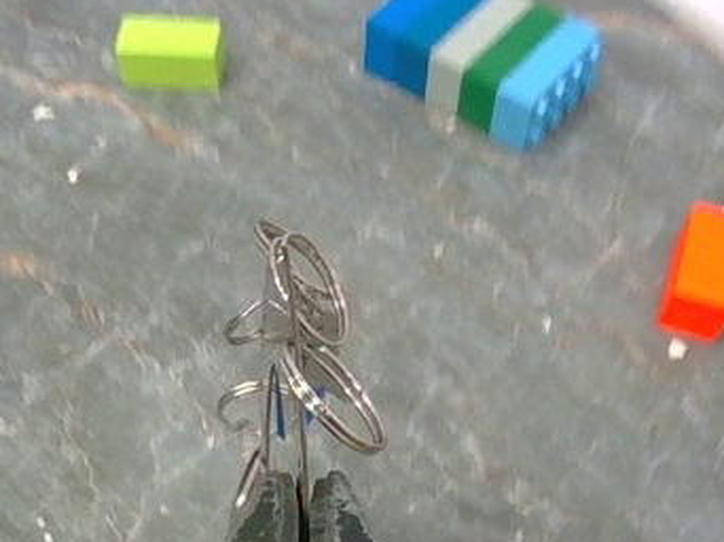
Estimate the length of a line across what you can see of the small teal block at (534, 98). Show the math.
True span ≈ 7.0 cm
Opposite edges: (496, 139), (597, 31)
Apparent span = √((597 - 496)² + (139 - 31)²) = 148 px
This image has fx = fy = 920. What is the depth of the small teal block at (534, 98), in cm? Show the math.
Depth = focal length · true span / apparent span = 920 · 7.0 / 148 = 43.5 cm
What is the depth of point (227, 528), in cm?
34.5
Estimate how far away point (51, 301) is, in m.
0.403
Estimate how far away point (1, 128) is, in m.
0.456
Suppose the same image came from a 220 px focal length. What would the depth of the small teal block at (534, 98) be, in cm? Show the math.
Depth = focal length · true span / apparent span = 220 · 7.0 / 148 = 10.4 cm
